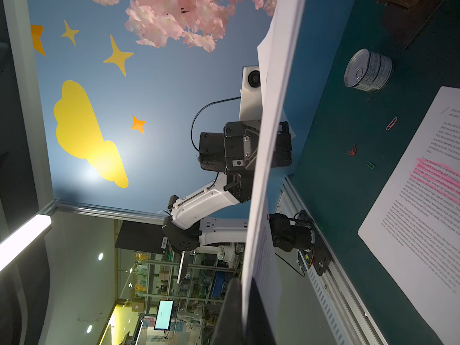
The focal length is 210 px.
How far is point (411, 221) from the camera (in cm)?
35.6
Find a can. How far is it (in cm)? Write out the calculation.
Position in the image: (368, 71)
Opposite edges: (347, 64), (388, 79)
Span in pixels = √((388 − 347)² + (79 − 64)²) = 44 px
True span ≈ 9.5 cm
Distance from the camera = focal length × true span ÷ span in pixels = 210 × 9.5 ÷ 44 = 45.3 cm
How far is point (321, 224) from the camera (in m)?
0.610
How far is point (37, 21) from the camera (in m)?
0.624
